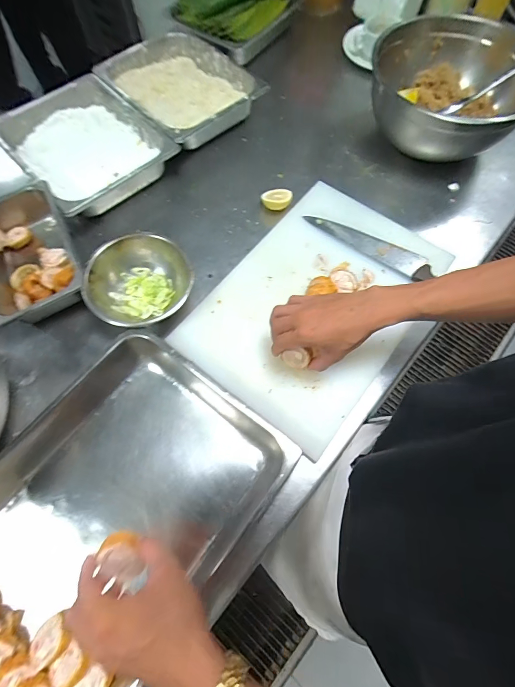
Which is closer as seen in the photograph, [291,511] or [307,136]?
[291,511]

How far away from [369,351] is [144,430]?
381mm

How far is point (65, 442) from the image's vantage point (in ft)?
1.738

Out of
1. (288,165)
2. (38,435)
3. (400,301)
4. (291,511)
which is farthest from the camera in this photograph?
(288,165)

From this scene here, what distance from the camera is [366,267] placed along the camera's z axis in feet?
2.027

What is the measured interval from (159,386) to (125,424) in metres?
0.078

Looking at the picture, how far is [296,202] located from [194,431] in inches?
19.28

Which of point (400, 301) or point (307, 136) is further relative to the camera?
point (307, 136)

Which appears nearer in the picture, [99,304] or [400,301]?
[400,301]

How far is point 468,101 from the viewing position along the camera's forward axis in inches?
28.26

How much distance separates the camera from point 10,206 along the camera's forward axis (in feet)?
2.289

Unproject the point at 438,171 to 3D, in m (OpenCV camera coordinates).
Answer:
(0.400, -0.381, 0.751)

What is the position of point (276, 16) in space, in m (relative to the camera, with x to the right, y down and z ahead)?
(0.059, -1.028, 1.066)

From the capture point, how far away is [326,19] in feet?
3.202

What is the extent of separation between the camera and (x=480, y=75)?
755 mm

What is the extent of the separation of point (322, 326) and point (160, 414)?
0.962ft

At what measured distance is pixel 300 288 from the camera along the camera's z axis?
613 millimetres

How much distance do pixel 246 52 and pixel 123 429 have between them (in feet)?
3.134

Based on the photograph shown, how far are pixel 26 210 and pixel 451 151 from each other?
880 mm

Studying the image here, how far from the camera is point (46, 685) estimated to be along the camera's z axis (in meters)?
0.399

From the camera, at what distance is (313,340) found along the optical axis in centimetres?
43.3

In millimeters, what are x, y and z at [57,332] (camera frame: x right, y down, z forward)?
(-352, -19, 597)

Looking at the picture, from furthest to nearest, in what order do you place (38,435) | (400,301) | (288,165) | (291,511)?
1. (288,165)
2. (38,435)
3. (291,511)
4. (400,301)
